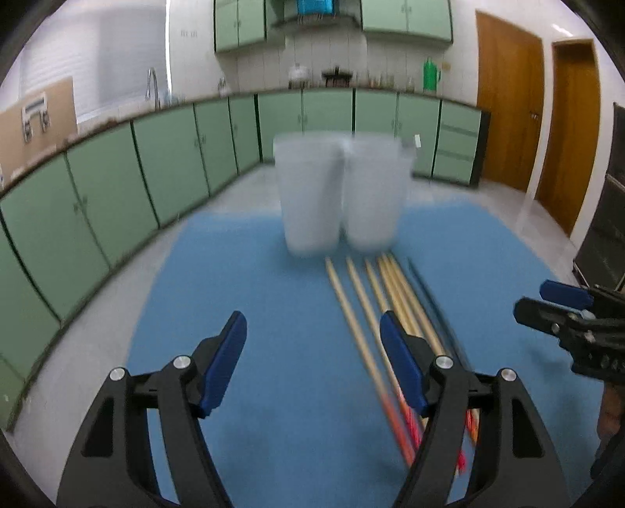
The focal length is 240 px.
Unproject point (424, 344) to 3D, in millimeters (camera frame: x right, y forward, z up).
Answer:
(43, 83, -35)

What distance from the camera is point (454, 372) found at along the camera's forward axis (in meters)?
0.064

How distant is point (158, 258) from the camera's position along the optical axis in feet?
3.635

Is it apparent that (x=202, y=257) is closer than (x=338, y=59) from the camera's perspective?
Yes

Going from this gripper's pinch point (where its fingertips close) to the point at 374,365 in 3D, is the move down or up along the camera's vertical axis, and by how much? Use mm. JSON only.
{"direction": "down", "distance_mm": 47}

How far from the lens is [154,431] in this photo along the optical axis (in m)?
0.113

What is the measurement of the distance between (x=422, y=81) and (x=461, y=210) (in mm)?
2304

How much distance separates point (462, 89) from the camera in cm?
163.5

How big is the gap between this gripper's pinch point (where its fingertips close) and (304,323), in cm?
7.5

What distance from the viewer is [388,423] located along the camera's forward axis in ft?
0.421

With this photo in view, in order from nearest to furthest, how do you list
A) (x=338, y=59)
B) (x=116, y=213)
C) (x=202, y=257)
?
(x=202, y=257) < (x=116, y=213) < (x=338, y=59)

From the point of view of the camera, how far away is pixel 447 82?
5.433 feet

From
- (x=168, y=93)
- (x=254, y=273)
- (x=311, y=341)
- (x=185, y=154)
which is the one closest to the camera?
(x=311, y=341)

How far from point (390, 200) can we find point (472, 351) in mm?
173

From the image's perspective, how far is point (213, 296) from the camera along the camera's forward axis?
228 mm

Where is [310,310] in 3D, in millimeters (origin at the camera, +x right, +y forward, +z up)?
(-3, 213, -49)

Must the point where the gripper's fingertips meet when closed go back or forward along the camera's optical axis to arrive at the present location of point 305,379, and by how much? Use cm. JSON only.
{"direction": "forward", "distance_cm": 2.9}

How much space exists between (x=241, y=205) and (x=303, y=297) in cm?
145.6

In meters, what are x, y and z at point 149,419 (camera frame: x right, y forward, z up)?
(-0.129, 0.121, -0.128)

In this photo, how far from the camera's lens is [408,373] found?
0.073 metres

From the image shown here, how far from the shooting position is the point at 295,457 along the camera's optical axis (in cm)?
11.3

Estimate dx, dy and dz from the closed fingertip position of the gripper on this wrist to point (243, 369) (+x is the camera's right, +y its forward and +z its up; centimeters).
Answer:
(-5.5, 3.5, -5.3)

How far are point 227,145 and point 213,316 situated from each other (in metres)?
1.871

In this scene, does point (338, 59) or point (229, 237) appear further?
point (338, 59)

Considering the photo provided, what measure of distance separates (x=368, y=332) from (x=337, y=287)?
2.24 inches

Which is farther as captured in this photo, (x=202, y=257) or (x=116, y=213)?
(x=116, y=213)

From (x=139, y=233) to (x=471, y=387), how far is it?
150.9 centimetres
